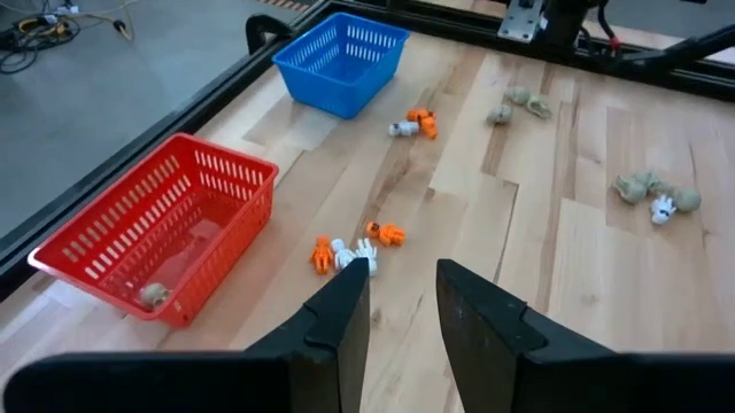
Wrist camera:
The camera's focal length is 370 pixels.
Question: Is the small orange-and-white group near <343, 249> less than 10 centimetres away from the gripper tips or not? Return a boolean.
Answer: False

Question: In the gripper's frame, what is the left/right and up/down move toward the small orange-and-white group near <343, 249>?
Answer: Left 3.4 centimetres / down 8.7 centimetres

